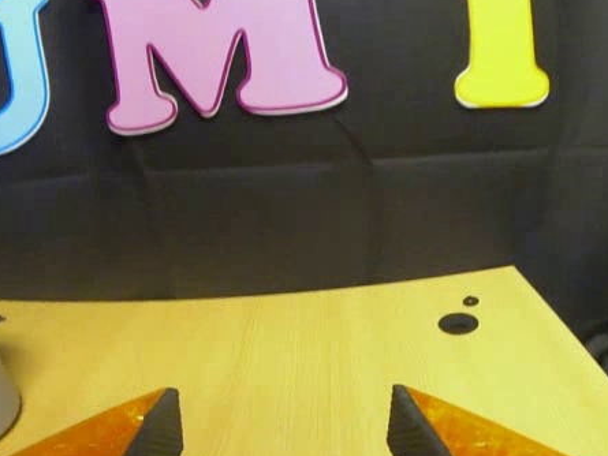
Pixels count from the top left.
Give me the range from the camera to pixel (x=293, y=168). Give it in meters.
Roughly 0.627 m from the viewpoint.
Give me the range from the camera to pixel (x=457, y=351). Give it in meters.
Roughly 0.529 m from the viewpoint.
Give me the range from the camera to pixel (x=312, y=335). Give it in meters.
Roughly 0.604 m from the viewpoint.
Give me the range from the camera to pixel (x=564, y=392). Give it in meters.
Roughly 0.412 m from the viewpoint.
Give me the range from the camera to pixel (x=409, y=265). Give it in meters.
Roughly 0.705 m from the viewpoint.
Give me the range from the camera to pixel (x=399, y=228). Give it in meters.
Roughly 0.674 m from the viewpoint.
